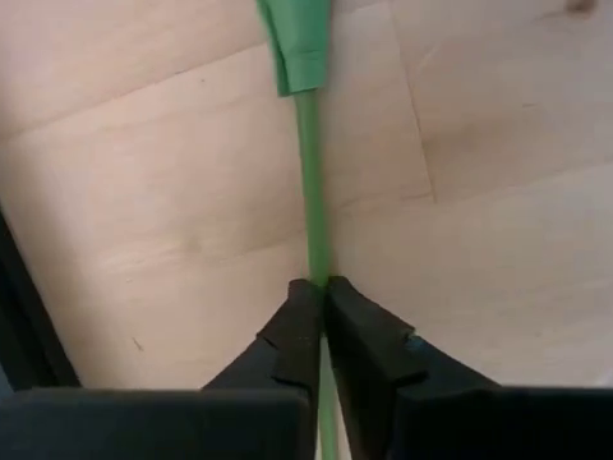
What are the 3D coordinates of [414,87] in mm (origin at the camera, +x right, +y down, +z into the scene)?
(19, -25, 75)

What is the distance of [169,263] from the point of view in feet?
0.307

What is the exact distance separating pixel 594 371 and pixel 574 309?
16 millimetres

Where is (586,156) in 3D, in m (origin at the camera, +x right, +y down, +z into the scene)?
(0.049, -0.013, 0.076)

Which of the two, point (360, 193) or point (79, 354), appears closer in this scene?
point (360, 193)

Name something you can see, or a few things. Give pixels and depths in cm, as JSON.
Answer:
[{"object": "stem", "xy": [312, 180], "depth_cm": 8.3}]

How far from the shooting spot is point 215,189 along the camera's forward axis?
0.086 m

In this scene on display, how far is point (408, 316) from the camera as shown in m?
0.091

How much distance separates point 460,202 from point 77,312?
94 millimetres

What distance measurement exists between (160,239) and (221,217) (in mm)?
16

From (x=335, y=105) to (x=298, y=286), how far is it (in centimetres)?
4.1

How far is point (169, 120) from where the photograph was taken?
83mm

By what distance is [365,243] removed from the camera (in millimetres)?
86

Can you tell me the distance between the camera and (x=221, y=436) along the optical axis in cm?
3.5

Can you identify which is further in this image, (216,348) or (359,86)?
(216,348)

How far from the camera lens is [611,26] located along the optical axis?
6.9 cm

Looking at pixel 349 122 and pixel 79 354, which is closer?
pixel 349 122

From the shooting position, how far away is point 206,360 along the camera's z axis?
10.2cm
